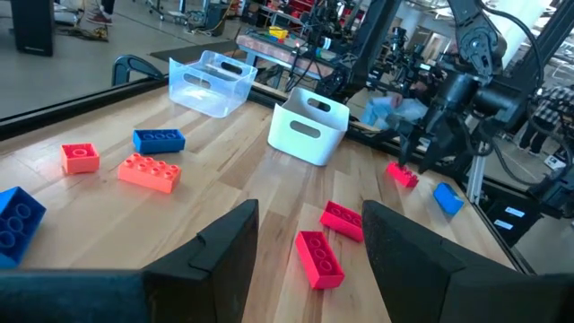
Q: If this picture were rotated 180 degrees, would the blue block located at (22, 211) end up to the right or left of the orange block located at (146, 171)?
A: right
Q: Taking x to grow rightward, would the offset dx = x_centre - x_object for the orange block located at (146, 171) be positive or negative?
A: positive
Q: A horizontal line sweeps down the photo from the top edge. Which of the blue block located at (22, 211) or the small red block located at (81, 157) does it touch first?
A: the small red block
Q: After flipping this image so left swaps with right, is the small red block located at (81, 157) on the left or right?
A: right
